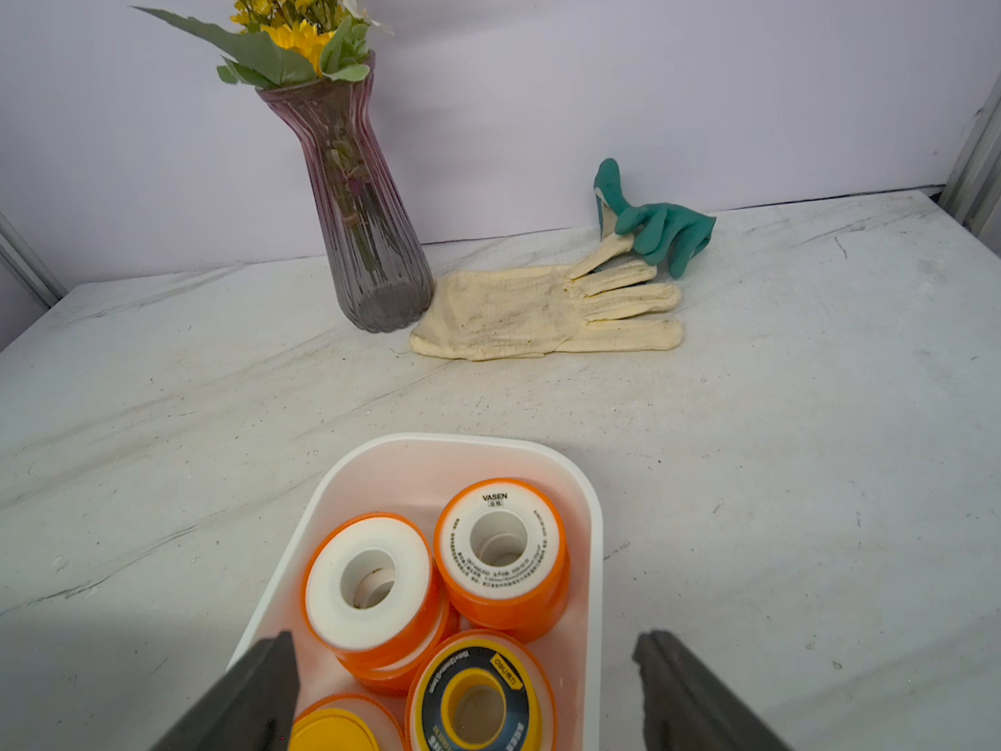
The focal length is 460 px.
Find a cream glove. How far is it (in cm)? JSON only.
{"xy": [533, 310], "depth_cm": 44.7}
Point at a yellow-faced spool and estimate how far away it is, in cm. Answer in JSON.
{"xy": [483, 723], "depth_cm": 20.7}
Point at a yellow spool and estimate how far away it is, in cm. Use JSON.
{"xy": [332, 738], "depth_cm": 20.8}
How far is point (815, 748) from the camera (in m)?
0.208
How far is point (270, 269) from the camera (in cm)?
63.4
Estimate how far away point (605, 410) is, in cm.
36.2
